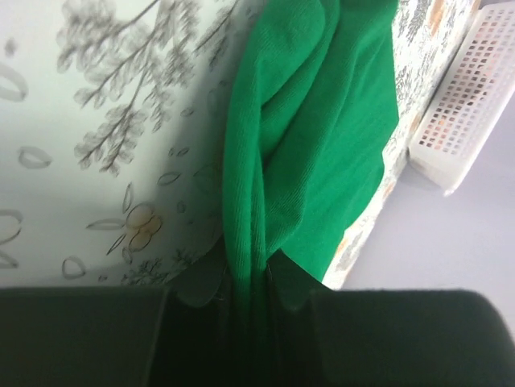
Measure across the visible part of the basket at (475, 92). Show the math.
Real span ≈ 11.3 cm
Edge pixels: (443, 79), (502, 110)
Span in the image = √((502 - 443)² + (110 - 79)²) = 67 px
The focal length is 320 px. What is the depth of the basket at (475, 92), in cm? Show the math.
Distance = focal length × real span / span in the image = 320 × 11.3 / 67 = 54.0 cm
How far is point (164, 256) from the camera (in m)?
0.116
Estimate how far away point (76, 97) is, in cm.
6.5
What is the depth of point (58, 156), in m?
0.068
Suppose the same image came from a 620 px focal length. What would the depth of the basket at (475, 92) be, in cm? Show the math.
Distance = focal length × real span / span in the image = 620 × 11.3 / 67 = 104.6 cm
